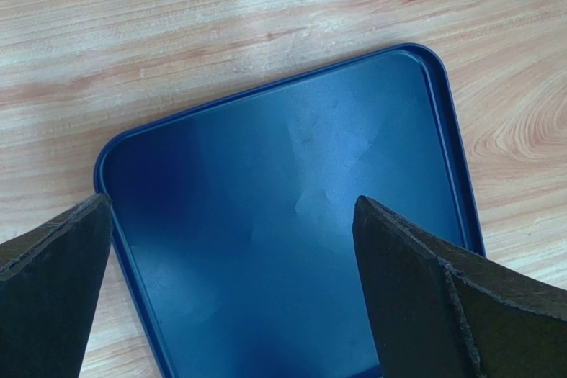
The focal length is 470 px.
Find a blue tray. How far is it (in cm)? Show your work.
Position in the image: (235, 178)
Edge pixels: (135, 300), (472, 197)
Size in the image = √((472 − 135)² + (300 − 197)²) = 352 px
Physical size ≈ 19.2 cm
Distance = focal length × physical size ÷ size in the image = 470 × 19.2 ÷ 352 = 25.6 cm
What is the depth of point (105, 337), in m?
0.237
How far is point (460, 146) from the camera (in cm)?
25.2
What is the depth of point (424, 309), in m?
0.094
